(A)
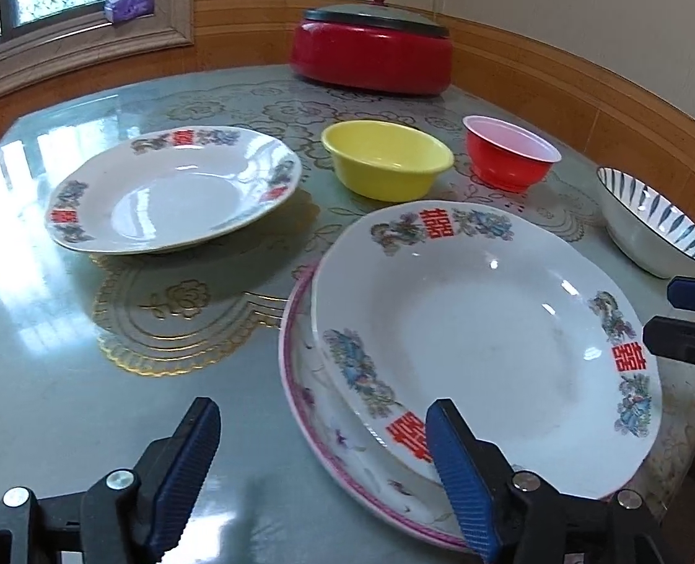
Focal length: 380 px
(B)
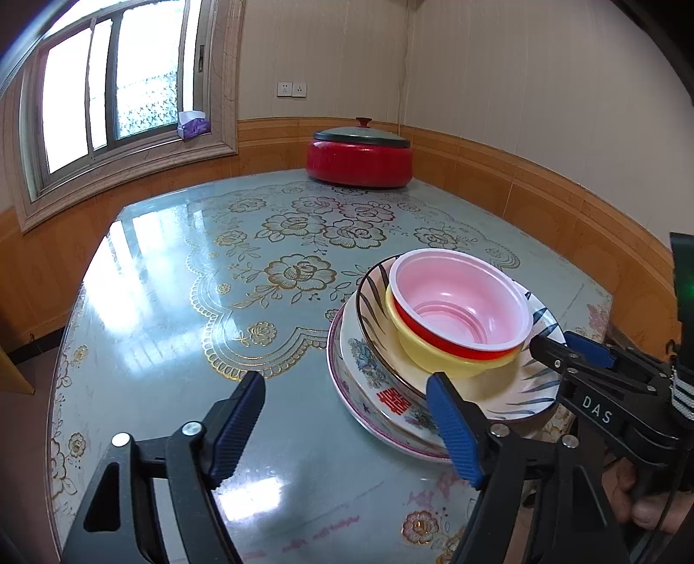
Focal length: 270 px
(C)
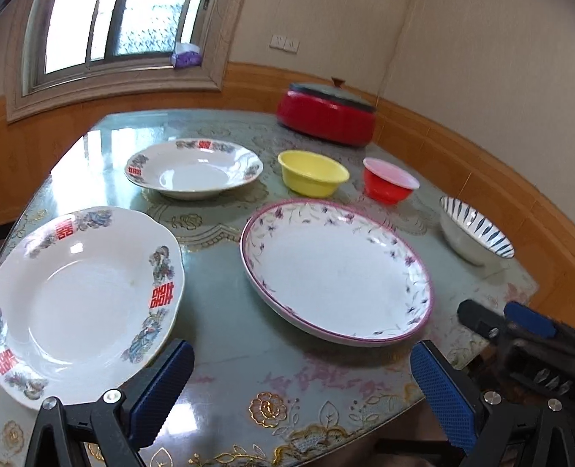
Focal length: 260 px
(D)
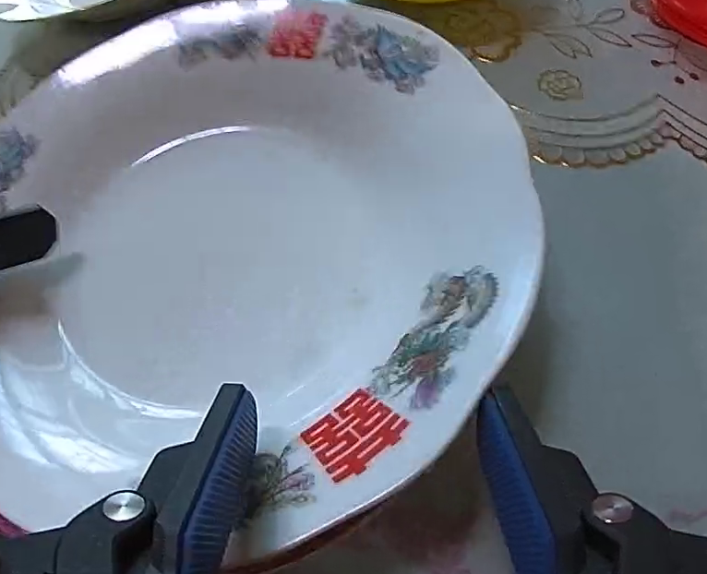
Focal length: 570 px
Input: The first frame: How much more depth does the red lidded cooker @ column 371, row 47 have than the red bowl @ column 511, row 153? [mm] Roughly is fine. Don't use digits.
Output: two hundred twenty-two millimetres
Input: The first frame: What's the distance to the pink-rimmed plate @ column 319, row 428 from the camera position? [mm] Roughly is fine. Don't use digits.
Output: one hundred thirty-seven millimetres
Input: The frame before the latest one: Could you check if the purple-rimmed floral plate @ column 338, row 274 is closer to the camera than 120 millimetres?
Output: no
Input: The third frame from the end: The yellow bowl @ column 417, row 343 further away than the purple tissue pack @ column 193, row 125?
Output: no
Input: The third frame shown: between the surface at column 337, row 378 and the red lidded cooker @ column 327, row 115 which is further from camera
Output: the red lidded cooker @ column 327, row 115
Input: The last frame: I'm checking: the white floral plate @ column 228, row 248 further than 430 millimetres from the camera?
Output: no
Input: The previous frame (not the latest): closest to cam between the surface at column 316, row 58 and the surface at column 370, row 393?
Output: the surface at column 370, row 393
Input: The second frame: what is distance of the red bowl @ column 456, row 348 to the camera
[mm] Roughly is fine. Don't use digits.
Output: one hundred fifty-three millimetres
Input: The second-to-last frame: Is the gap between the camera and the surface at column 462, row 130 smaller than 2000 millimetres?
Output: yes
